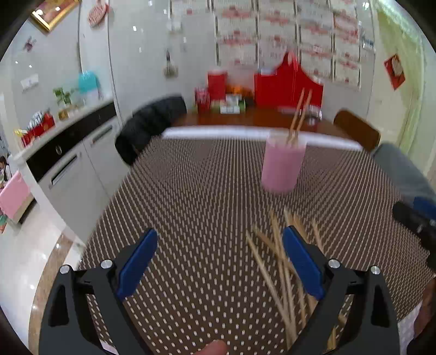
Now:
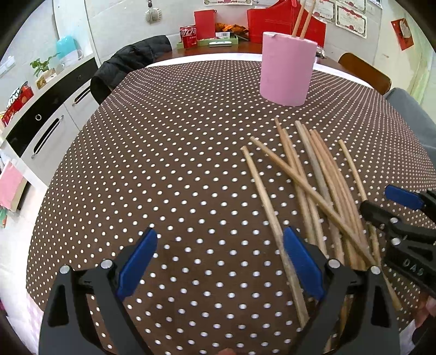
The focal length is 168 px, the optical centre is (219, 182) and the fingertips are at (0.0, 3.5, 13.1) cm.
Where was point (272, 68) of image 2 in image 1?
[271, 169]
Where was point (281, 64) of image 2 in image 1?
[278, 167]
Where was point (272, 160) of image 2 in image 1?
[265, 244]
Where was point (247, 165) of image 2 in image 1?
[248, 245]
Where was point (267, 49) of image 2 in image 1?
[269, 155]
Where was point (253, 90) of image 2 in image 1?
[256, 175]
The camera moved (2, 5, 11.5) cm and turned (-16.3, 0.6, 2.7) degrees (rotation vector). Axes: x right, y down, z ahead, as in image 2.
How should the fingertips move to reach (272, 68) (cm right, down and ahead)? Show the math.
Match in image 1: (271, 169)
Lens distortion: too large to triangulate
Depth by eye ≈ 18.8 cm
Right of the camera ≈ 7.5 cm
Down from the camera ≈ -16.1 cm
Offset = (right, down, depth) - fingertips = (7.5, -16.1, 18.8) - (0.0, 3.5, 13.1) = (7.5, -19.6, 5.7) cm
Between the fingers? no
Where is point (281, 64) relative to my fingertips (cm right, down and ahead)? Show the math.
Match in image 1: (278, 167)
Lens distortion: too large to triangulate
Depth by eye ≈ 17.3 cm
Right of the camera ≈ 8.4 cm
Down from the camera ≈ -15.9 cm
Offset = (right, down, depth) - fingertips = (8.4, -15.9, 17.3) - (0.0, 3.5, 13.1) = (8.4, -19.4, 4.2) cm
Between the fingers? no
